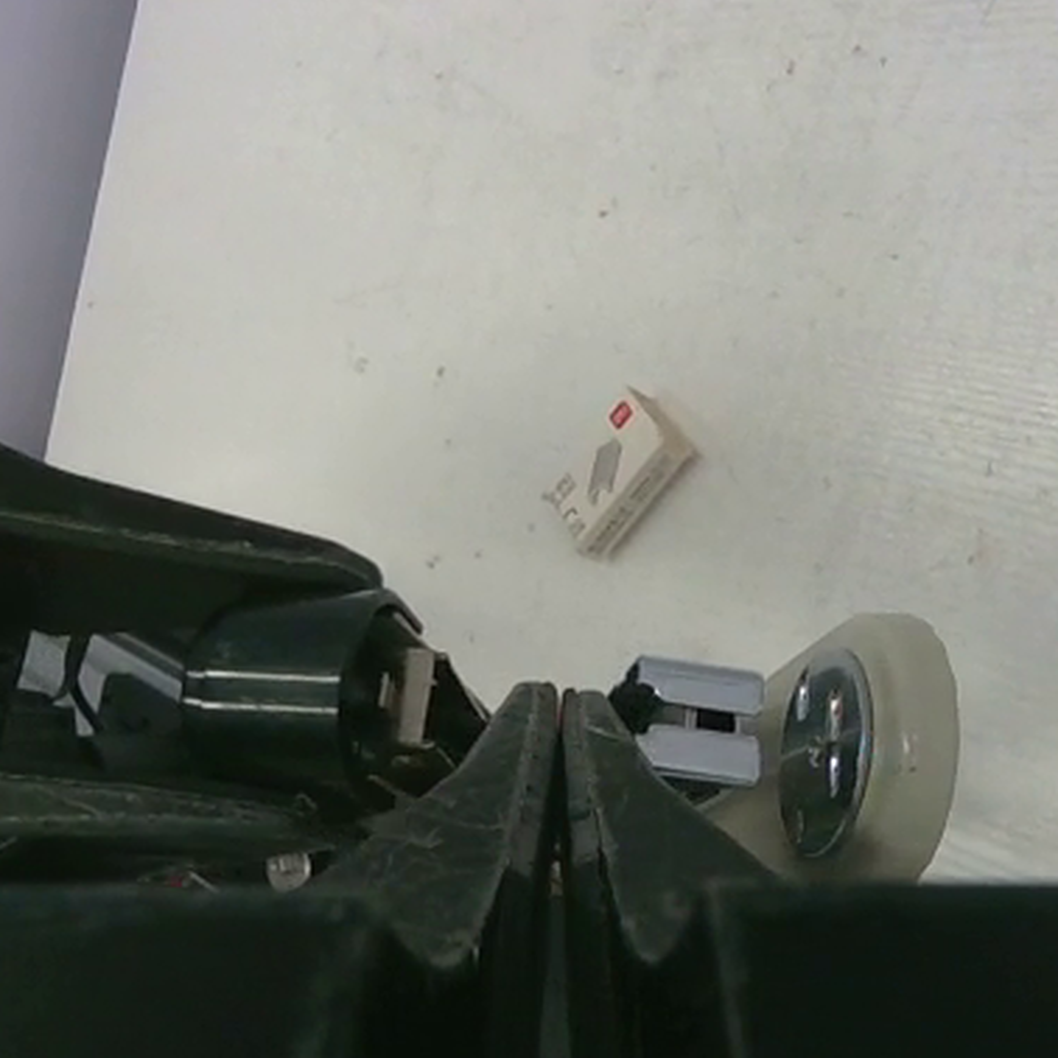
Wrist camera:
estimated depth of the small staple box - 373 mm
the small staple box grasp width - 26 mm
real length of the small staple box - 52 mm
